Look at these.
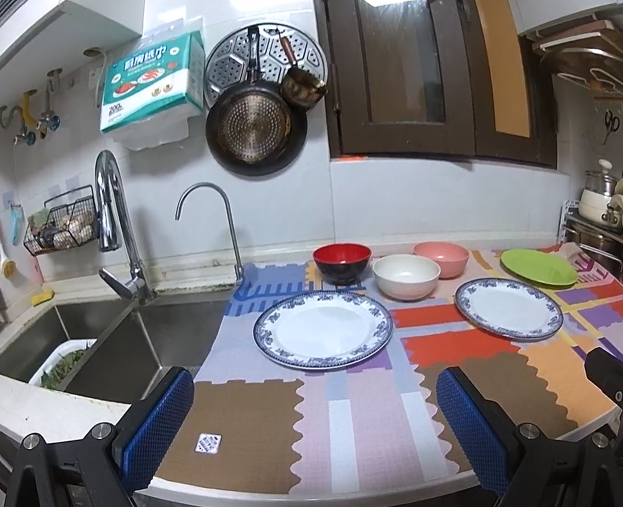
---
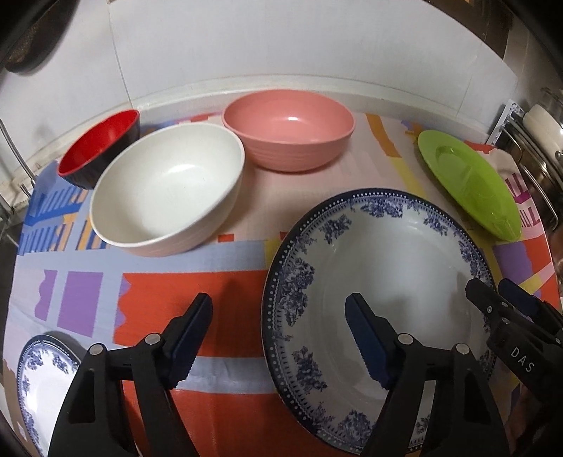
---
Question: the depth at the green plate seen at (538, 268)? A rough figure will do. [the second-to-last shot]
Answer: 56 cm

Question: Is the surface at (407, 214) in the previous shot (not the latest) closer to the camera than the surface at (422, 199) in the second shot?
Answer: no

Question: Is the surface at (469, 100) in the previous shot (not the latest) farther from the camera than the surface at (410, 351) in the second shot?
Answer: yes

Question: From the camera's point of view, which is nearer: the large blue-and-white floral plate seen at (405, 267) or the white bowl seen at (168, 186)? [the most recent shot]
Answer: the large blue-and-white floral plate

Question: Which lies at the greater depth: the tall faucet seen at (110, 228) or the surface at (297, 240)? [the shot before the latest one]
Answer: the surface at (297, 240)

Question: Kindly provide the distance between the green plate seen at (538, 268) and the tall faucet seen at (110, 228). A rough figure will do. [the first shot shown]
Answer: 90 cm

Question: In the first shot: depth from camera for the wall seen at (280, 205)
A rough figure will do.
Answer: 66 cm

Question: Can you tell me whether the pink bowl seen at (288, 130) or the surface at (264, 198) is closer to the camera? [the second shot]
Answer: the surface at (264, 198)

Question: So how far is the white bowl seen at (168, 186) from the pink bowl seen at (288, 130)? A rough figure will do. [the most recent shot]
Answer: 14 cm

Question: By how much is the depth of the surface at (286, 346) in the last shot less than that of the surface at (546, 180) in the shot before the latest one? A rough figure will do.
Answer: 51 cm

